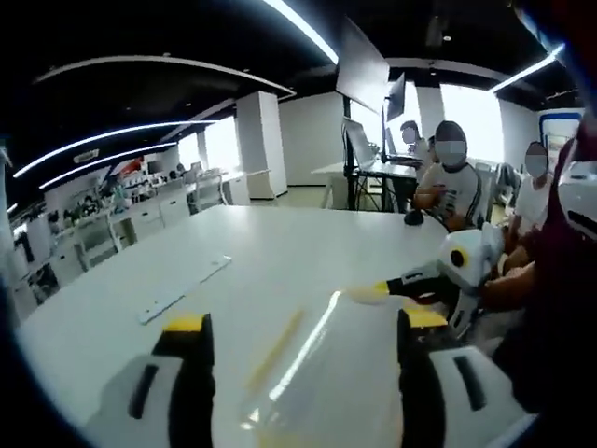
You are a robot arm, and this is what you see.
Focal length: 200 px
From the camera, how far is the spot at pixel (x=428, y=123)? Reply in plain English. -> Looking through the camera, the spot at pixel (x=428, y=123) is about 338.9 cm away.
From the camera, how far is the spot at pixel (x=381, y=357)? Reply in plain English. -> Looking through the camera, the spot at pixel (x=381, y=357) is about 20.2 cm away.
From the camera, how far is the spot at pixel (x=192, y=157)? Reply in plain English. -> Looking through the camera, the spot at pixel (x=192, y=157) is about 555.1 cm away.
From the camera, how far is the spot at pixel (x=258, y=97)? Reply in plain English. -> Looking through the camera, the spot at pixel (x=258, y=97) is about 366.2 cm away.
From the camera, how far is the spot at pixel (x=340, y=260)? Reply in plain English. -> Looking through the camera, the spot at pixel (x=340, y=260) is about 44.7 cm away.
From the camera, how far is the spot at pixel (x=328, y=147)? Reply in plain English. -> Looking through the camera, the spot at pixel (x=328, y=147) is about 462.2 cm away.
